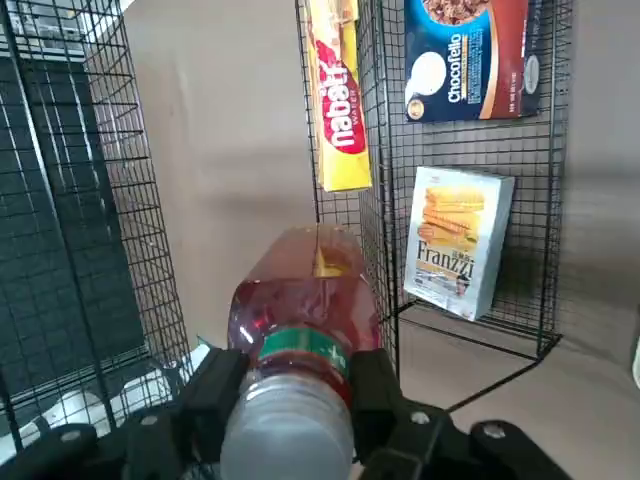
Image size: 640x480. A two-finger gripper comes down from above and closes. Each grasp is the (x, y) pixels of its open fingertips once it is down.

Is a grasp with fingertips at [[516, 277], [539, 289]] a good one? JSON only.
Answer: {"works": false, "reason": "finger_hits_object"}

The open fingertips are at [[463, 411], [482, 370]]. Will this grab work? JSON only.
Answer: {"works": true}

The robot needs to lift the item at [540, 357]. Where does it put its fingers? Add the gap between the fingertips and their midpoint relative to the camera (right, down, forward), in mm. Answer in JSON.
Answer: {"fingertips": [[534, 293], [569, 312]], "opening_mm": 35, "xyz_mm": [228, 59, 382]}

